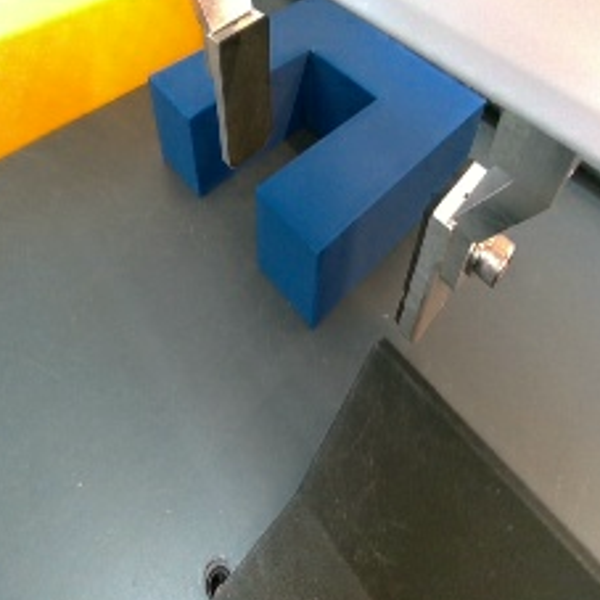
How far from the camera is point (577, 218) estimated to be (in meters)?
0.185

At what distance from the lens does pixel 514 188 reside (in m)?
0.095

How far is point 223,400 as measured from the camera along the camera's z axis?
0.135 metres

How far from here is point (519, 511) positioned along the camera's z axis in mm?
86

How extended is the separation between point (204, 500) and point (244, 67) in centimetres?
11.4

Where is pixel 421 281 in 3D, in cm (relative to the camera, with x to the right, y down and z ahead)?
(3.5, -0.4, 12.1)

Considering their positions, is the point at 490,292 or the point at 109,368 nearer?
the point at 109,368

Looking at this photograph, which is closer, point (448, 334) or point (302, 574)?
point (302, 574)

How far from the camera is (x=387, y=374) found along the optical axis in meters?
0.101

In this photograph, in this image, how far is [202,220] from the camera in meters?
0.173

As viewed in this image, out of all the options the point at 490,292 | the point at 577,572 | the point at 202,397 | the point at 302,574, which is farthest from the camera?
the point at 490,292

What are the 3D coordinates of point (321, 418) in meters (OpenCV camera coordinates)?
(0.007, 0.029, 0.133)

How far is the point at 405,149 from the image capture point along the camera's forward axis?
154 millimetres

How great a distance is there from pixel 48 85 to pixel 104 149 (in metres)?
0.032

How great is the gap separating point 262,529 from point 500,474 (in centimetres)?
6.4

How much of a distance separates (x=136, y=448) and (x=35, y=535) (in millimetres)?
30

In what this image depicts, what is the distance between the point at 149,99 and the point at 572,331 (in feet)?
0.685

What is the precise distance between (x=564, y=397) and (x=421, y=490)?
7.7cm

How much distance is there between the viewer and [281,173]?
14.3cm

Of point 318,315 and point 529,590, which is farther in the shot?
point 318,315

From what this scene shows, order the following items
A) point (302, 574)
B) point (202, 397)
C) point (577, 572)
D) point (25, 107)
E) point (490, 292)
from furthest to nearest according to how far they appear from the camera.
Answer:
point (25, 107) > point (490, 292) > point (202, 397) > point (302, 574) > point (577, 572)

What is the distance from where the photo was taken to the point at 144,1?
0.660 ft

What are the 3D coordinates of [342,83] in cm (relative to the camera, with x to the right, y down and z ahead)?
(1.8, -7.1, 17.9)
